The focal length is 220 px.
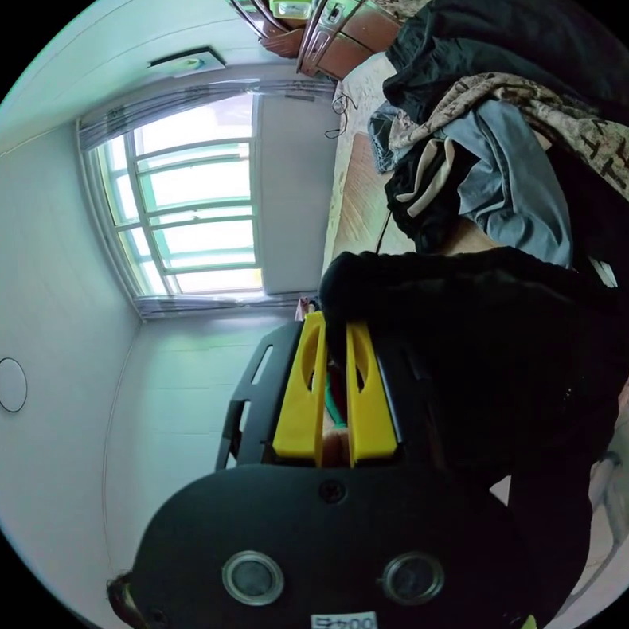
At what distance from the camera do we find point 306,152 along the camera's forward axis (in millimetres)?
1929

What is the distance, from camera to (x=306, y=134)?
5.904ft

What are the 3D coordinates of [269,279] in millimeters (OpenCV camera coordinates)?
(-638, -489, 3118)

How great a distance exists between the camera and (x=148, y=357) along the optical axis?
2.90 meters

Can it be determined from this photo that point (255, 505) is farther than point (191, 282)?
No

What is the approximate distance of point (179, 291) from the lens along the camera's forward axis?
3.30 m

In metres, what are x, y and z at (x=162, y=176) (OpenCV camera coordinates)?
(-1.862, -1.646, 2.066)

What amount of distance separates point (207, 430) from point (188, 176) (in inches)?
116.75

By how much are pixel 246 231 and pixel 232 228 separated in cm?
19.1

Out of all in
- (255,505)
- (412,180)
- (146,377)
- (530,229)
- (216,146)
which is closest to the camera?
(255,505)

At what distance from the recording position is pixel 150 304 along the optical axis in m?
3.12

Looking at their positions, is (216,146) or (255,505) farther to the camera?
(216,146)

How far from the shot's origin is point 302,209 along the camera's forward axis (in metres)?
2.36

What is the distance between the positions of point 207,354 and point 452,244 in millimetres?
3213

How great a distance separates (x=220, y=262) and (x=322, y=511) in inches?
133.81

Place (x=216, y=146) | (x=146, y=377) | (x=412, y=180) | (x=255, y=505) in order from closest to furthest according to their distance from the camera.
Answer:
(x=255, y=505) → (x=412, y=180) → (x=216, y=146) → (x=146, y=377)

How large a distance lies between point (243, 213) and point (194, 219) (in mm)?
651

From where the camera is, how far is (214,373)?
9.212ft

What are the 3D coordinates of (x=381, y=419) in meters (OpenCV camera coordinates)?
(0.021, 0.034, 0.065)

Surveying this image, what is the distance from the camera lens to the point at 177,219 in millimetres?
2480

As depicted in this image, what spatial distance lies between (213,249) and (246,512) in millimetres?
3323

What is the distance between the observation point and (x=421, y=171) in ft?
1.52
